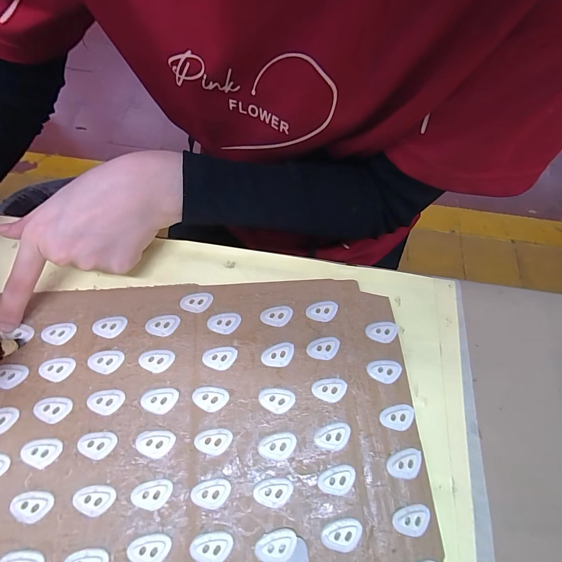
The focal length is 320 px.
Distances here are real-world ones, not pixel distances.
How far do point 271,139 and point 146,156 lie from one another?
0.337 feet

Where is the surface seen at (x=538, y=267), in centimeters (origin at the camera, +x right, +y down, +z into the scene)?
(81.4, -4.2, 101.7)

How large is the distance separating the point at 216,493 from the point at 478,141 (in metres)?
0.296

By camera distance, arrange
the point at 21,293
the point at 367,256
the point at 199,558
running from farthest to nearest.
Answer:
the point at 367,256 → the point at 21,293 → the point at 199,558

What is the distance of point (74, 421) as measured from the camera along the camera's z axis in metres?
0.227

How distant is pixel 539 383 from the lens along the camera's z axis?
0.818 feet

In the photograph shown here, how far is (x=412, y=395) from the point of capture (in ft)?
0.805

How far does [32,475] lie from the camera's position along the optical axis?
21.3 cm

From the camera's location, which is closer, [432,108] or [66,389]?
[432,108]

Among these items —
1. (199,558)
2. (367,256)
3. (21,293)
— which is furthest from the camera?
(367,256)

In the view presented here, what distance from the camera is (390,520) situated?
21.1 cm

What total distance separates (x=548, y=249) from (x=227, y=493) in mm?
1245

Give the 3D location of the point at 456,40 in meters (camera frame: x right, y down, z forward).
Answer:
(0.096, -0.131, 0.175)

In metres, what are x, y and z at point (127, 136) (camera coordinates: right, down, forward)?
(-0.608, -0.573, 1.274)

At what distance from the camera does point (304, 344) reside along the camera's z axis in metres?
0.254

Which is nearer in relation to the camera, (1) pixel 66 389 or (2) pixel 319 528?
(2) pixel 319 528

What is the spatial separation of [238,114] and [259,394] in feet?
0.746

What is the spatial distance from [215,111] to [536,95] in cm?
22.6

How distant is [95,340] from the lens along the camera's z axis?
9.85 inches

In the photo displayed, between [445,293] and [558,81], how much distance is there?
0.157 meters

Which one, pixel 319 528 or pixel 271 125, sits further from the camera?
pixel 271 125

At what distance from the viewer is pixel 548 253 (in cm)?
103.1

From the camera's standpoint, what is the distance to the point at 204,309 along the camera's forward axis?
0.867ft
